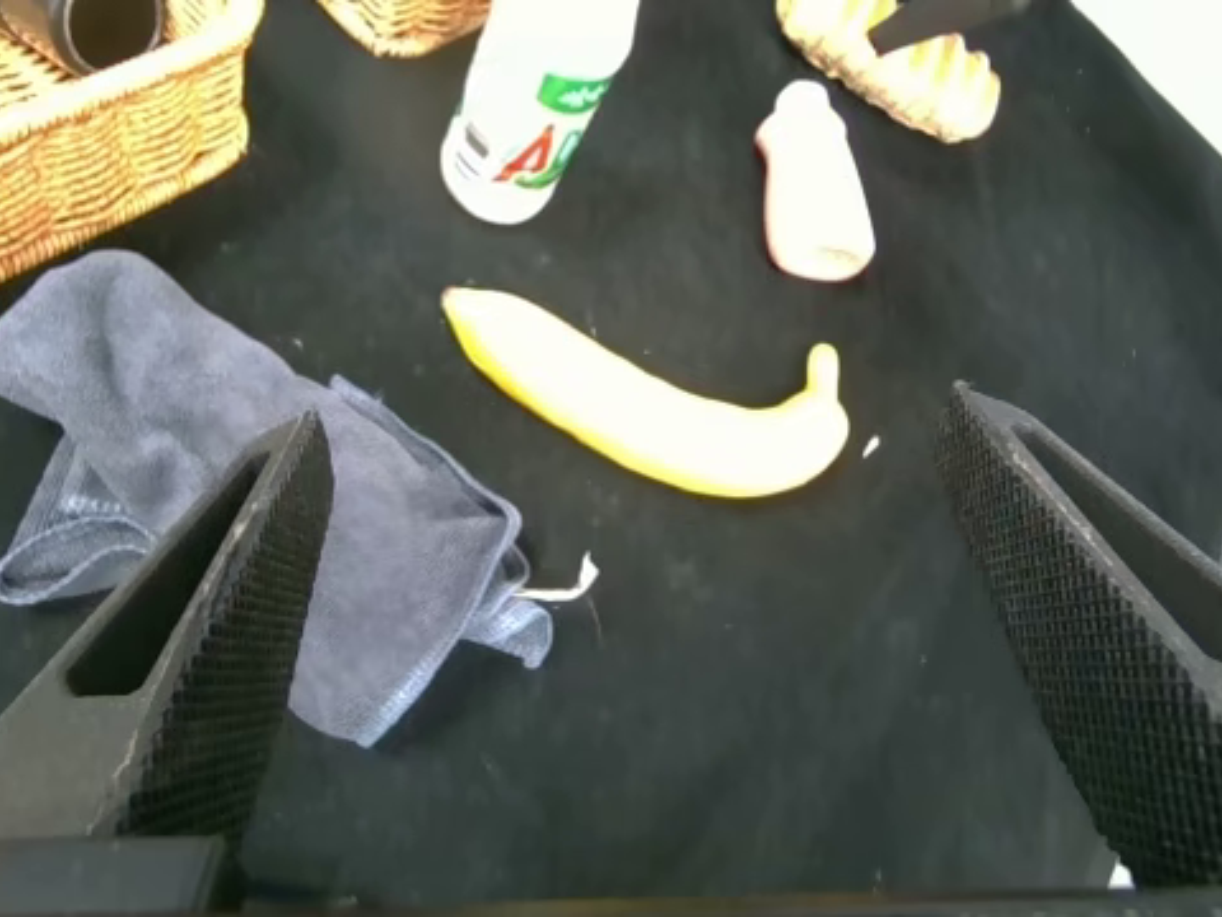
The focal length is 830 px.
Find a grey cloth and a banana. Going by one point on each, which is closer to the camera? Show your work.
Grey cloth: at (110, 355), depth ≈ 24.7 cm
Banana: at (721, 449), depth ≈ 32.2 cm
Comparison: 24.7 < 32.2
Closer: grey cloth
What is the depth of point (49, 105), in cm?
23.5
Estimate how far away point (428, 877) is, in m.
0.253
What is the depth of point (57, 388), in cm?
23.4
